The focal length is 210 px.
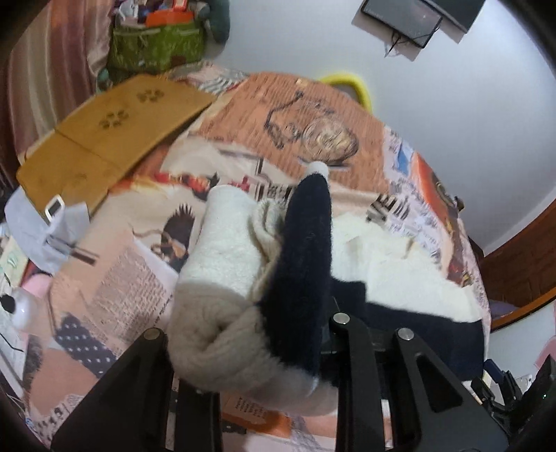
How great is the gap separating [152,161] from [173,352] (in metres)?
0.40

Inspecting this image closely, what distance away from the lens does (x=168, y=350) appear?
0.206 ft

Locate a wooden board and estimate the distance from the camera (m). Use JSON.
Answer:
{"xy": [111, 138], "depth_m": 0.312}

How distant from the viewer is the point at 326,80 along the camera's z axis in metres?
1.06

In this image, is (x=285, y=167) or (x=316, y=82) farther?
(x=316, y=82)

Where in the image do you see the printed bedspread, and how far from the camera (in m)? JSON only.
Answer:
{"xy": [138, 278], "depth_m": 0.164}

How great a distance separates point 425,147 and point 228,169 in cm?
142.9

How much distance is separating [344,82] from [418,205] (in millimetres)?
1060

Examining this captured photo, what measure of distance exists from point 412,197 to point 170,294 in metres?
0.43

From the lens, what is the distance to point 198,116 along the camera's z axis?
0.45m

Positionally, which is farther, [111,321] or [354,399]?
[111,321]

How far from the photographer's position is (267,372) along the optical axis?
2.51 inches

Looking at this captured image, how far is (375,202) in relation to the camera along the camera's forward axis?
1.080ft

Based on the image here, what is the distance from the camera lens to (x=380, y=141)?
50.5 centimetres

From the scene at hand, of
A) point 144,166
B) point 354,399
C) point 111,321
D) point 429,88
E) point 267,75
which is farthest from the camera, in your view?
point 429,88

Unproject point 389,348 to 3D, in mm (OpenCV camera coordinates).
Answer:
(45, 50, 66)

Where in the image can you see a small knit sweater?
(302, 264)

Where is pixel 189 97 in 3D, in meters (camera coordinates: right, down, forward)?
(-0.237, -0.336, 0.459)

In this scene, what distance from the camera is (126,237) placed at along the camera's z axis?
0.17m

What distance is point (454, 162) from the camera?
3.614ft
